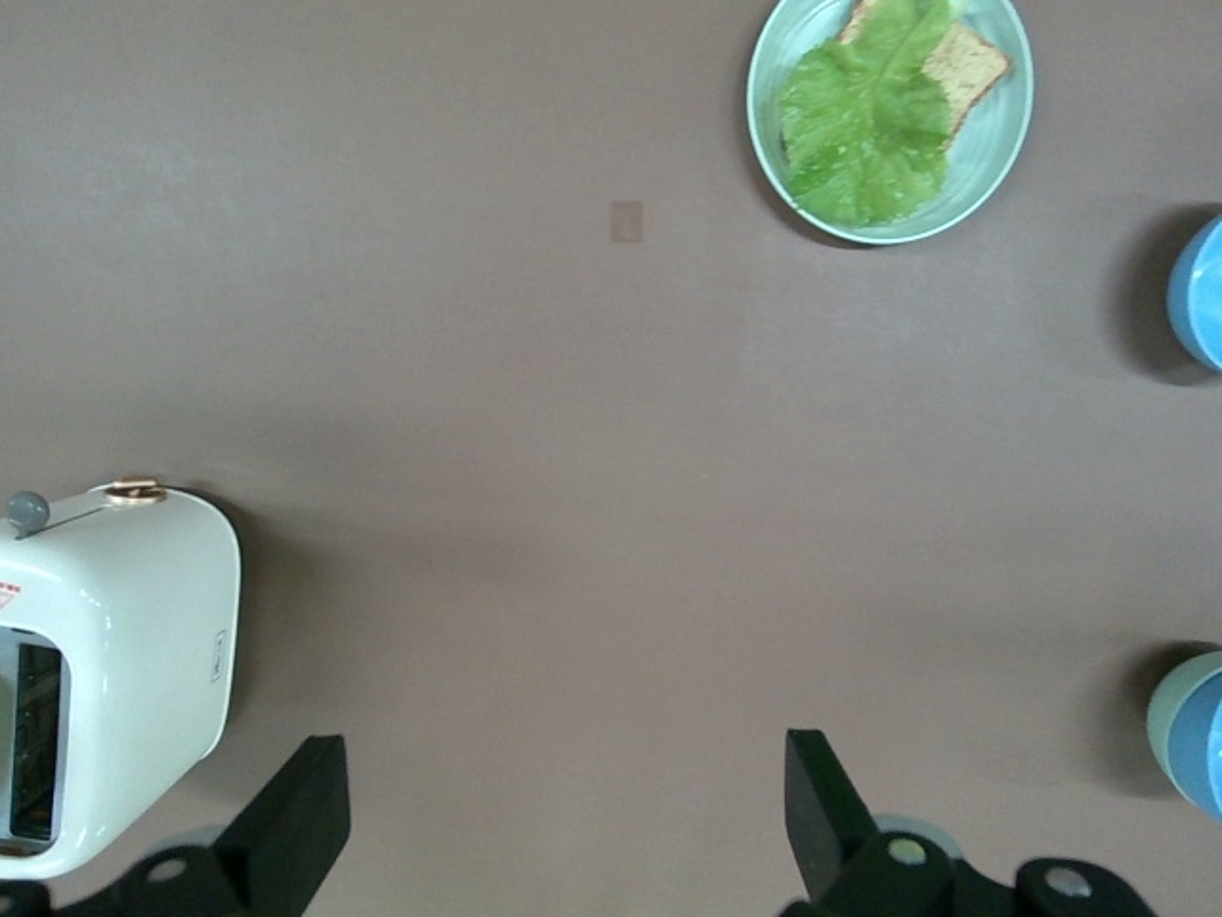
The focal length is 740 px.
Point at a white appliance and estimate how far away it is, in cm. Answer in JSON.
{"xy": [121, 574], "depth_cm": 45.5}
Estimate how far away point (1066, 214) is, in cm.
54.6
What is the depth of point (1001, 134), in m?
0.53
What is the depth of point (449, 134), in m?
0.54
